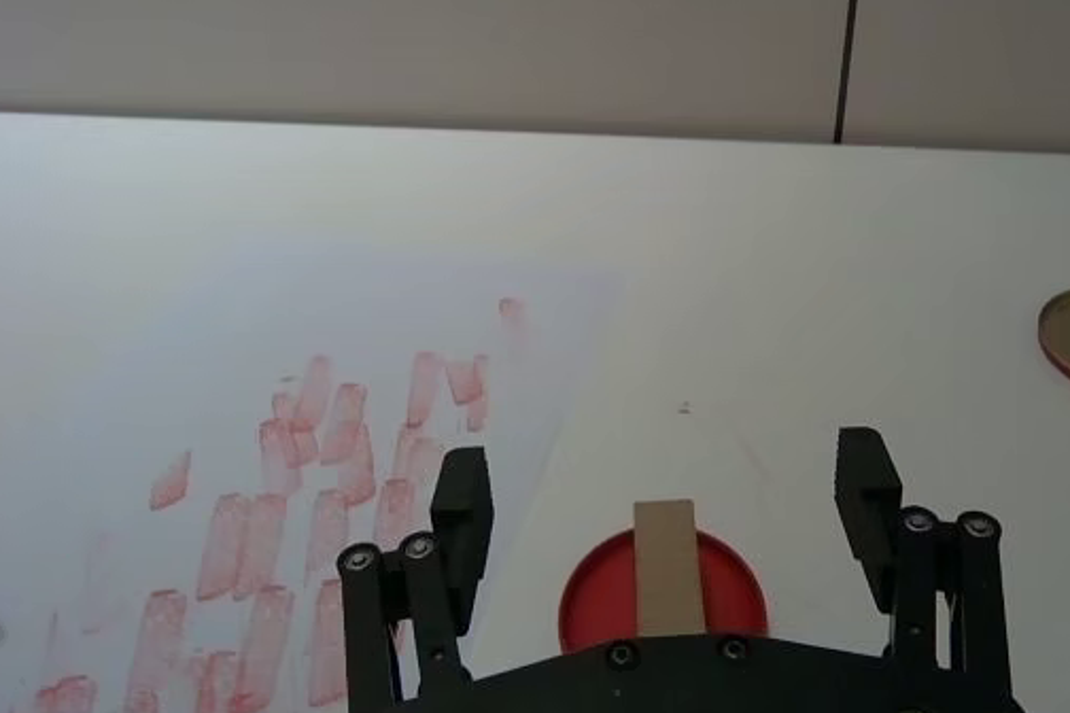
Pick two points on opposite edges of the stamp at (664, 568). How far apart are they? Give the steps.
Actual size ~ 1.8 cm
Edge pixels: (636, 570), (700, 566)
Apparent size = sqrt((700 - 636)**2 + (570 - 566)**2) = 64 px
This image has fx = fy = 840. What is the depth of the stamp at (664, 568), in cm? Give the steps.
Distance from the camera = focal length * actual size / apparent size = 840 * 1.8 / 64 = 23.6 cm
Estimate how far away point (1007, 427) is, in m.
0.325
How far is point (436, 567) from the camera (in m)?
0.141
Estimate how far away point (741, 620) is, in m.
0.263
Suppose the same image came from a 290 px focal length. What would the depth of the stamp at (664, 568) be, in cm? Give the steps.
Distance from the camera = focal length * actual size / apparent size = 290 * 1.8 / 64 = 8.2 cm
